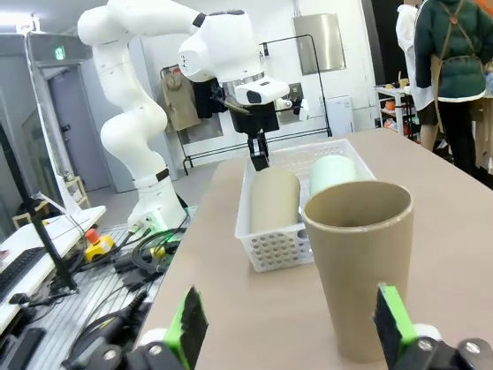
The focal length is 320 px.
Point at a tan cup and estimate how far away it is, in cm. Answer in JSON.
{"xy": [346, 209], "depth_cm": 26.9}
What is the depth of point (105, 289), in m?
0.73
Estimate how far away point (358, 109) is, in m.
4.09
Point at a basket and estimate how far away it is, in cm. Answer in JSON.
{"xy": [284, 247], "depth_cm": 42.4}
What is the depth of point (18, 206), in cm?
225.1
